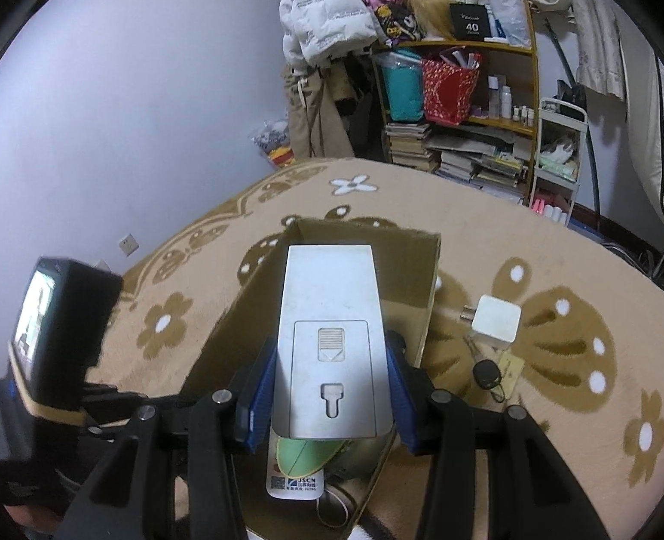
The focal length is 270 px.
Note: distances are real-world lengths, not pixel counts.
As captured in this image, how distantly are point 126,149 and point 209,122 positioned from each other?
0.43m

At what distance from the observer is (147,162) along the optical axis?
3.112 feet

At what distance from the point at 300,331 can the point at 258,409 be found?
0.146ft

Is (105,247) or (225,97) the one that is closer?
(105,247)

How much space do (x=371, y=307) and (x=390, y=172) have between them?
47.4 cm

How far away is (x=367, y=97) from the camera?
110.1 centimetres

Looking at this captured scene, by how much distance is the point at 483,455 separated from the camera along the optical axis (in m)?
0.15

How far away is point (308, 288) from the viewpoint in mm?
128

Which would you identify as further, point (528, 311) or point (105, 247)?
point (105, 247)

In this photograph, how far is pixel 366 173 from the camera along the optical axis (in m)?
0.53

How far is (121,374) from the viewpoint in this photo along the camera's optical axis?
28.4cm

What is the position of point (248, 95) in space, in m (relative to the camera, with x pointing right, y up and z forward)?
(-0.431, 0.914, 1.117)

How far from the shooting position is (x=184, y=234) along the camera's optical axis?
21.80 inches

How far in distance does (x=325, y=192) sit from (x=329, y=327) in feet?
1.40

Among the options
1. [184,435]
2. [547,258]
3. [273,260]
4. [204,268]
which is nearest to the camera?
[184,435]

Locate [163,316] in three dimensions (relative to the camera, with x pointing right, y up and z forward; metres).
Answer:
(-0.268, -0.072, 0.355)

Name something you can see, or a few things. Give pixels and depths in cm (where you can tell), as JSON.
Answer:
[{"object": "small cart", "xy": [555, 164]}, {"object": "white charger cube", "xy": [495, 321], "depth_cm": 22.7}, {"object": "black car key", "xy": [487, 373], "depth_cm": 20.6}, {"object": "bookshelf", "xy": [504, 124], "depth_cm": 73.0}, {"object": "box", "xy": [422, 293], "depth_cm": 25.8}, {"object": "small yellow card", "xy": [510, 371], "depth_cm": 20.4}]

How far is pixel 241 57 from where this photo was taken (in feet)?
3.24
